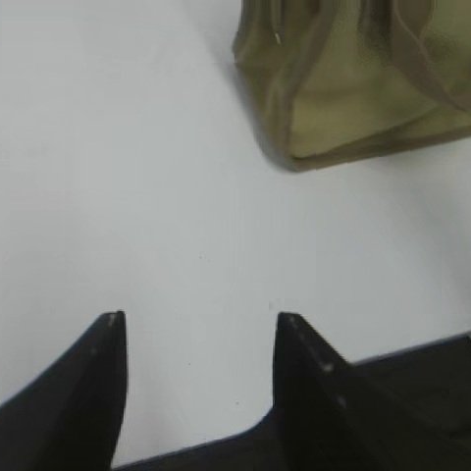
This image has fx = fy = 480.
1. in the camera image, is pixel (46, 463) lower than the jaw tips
Yes
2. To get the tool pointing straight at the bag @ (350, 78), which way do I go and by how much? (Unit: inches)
Right 4.3 inches, up 1.8 inches
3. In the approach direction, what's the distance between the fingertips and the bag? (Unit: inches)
~10.0 inches
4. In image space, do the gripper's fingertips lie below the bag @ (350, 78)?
Yes
